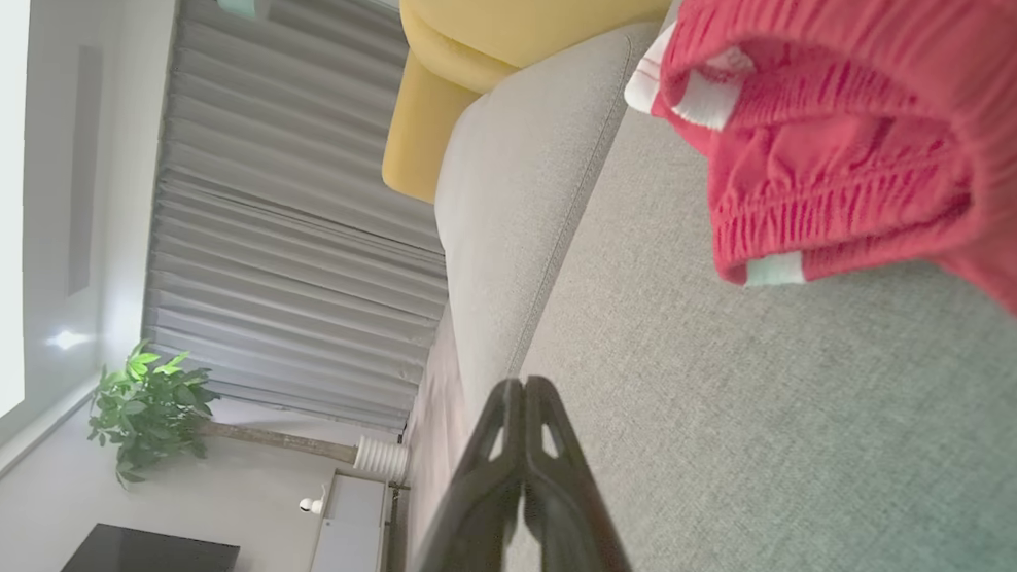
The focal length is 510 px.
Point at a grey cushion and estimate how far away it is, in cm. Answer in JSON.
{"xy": [547, 103], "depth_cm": 66.5}
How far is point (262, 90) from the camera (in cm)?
316.9
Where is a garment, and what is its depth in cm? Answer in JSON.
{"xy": [917, 87], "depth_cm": 7.3}
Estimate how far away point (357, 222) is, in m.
3.588
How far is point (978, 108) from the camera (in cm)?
6.9
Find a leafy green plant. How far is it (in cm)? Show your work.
Pixel: (149, 412)
Edges: (129, 356), (168, 456)
Span in the image = sqrt((168 - 129)**2 + (456 - 356)**2) = 107 px
Actual span ~ 68.6 cm
Depth = focal length * actual span / span in the image = 510 * 68.6 / 107 = 327.0 cm
